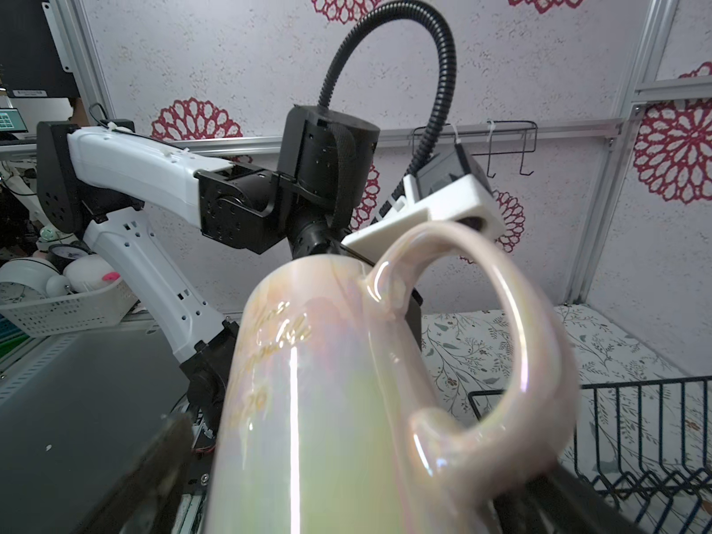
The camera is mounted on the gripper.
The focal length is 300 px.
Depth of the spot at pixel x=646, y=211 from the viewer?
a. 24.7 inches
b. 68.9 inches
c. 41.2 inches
a
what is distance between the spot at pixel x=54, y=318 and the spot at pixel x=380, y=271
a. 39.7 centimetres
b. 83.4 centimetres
b
